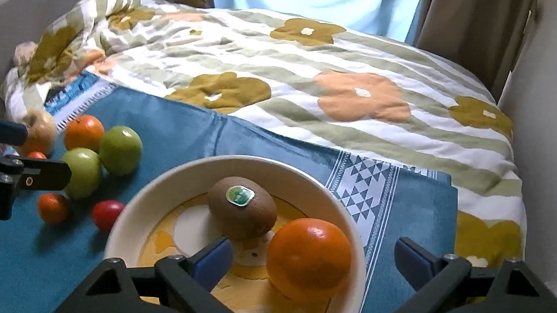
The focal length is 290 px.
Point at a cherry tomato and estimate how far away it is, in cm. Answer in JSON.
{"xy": [105, 211], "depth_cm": 21.0}
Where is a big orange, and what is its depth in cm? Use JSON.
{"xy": [308, 253], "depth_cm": 17.8}
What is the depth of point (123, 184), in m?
0.26
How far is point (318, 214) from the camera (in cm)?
24.4
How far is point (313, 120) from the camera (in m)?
0.69
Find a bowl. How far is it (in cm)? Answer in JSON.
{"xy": [191, 180], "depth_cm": 24.7}
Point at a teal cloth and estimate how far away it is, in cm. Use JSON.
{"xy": [73, 244], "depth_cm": 20.2}
